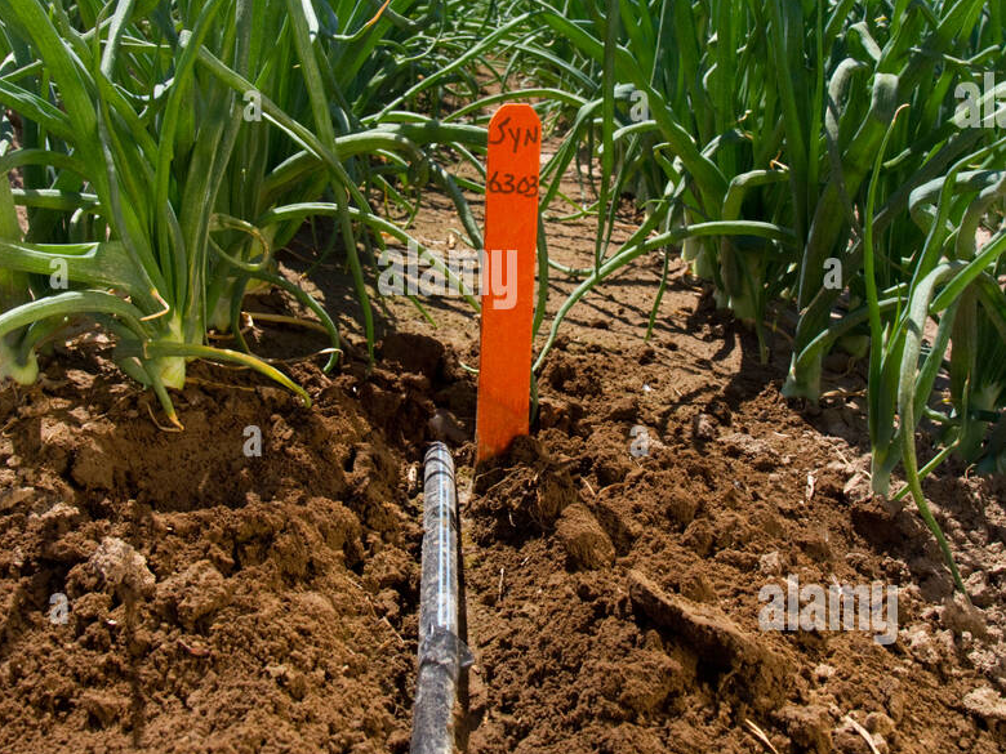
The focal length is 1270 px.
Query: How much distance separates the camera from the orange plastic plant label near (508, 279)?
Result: 0.727 m, roughly.
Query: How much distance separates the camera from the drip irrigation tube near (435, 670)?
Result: 0.597 m, roughly.
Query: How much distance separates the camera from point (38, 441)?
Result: 0.652 m, roughly.
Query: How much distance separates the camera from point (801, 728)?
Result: 0.570 m, roughly.
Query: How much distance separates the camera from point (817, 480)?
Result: 0.737 m, roughly.
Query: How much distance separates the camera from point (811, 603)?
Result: 0.644 m, roughly.
